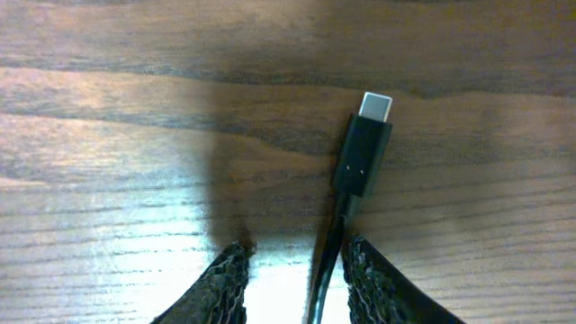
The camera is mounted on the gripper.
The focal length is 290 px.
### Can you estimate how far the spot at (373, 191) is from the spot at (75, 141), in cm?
That's roughly 8.9 cm.

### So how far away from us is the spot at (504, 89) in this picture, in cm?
8.2 cm or so.

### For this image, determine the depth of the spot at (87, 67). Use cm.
It's roughly 7.9 cm from the lens.

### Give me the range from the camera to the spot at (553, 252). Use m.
Approximately 0.093 m.

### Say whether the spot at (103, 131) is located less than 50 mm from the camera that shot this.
No

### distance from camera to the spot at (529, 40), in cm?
About 7.9 cm from the camera.

